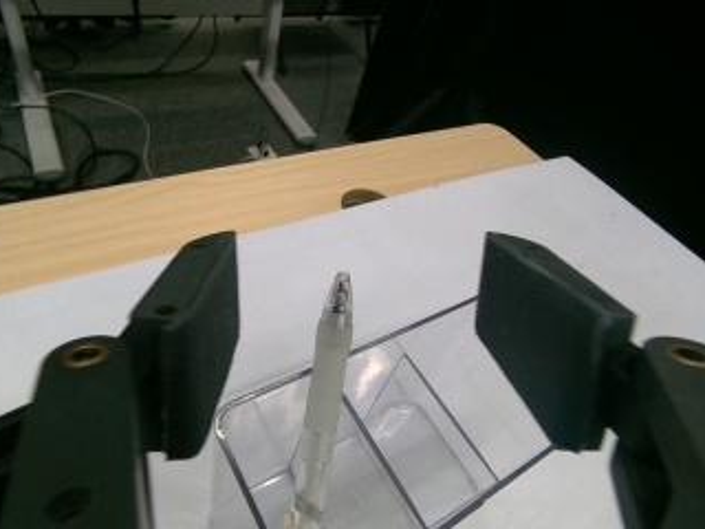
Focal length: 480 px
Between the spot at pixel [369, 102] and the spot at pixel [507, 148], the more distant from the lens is the spot at pixel [369, 102].
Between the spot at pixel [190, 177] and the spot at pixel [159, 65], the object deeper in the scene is the spot at pixel [159, 65].
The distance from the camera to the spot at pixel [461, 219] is 16 inches.
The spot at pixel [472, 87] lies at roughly 52 inches from the camera.
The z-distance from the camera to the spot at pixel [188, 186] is 15 inches.
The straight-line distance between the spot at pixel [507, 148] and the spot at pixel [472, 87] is 34 inches.
